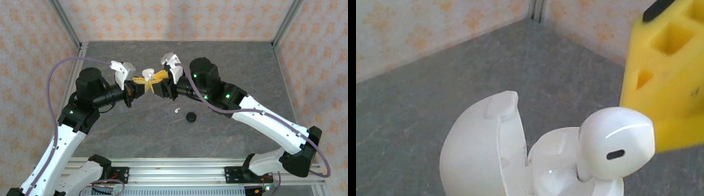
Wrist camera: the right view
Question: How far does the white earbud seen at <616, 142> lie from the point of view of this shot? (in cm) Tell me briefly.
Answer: It's 7 cm away.

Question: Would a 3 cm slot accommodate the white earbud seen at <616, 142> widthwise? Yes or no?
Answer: yes

